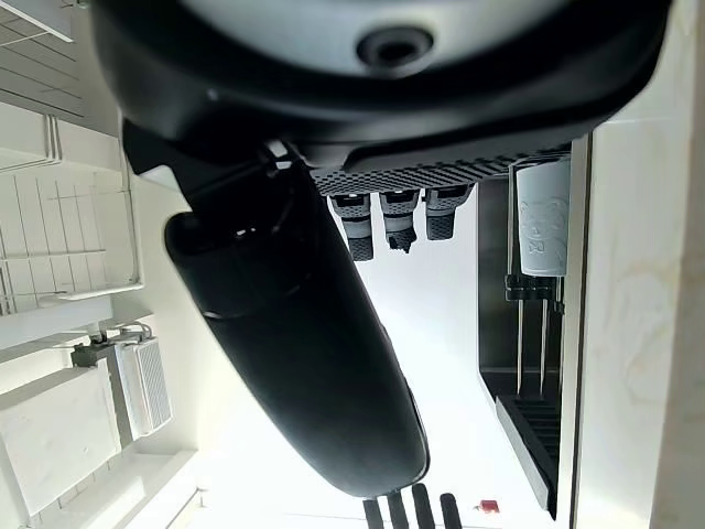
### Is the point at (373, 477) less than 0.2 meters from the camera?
Yes.

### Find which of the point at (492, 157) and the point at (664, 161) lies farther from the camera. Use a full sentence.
Of the point at (492, 157) and the point at (664, 161), the one farther from the camera is the point at (664, 161).

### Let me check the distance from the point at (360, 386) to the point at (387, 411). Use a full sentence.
Measured point to point, the point at (360, 386) and the point at (387, 411) are 0.011 meters apart.

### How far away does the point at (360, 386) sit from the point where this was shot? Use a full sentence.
From the lens, the point at (360, 386) is about 0.072 meters away.

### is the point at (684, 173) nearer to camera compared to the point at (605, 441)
Yes.

